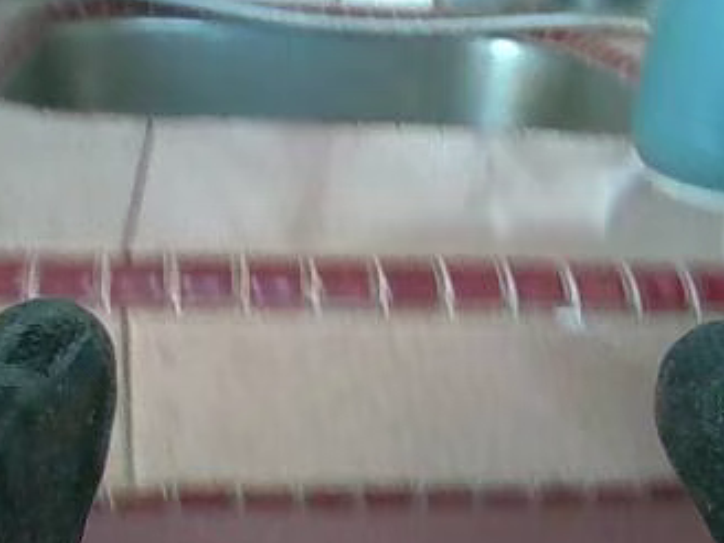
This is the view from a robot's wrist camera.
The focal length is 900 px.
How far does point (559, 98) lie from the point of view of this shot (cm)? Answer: 68.8 cm
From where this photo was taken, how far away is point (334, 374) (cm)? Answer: 26.3 cm
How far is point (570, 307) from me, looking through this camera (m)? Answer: 0.268 m
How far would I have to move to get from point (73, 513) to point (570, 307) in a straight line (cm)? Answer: 20.3 cm
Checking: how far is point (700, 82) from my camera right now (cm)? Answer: 33.0 cm
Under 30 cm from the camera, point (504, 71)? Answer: no
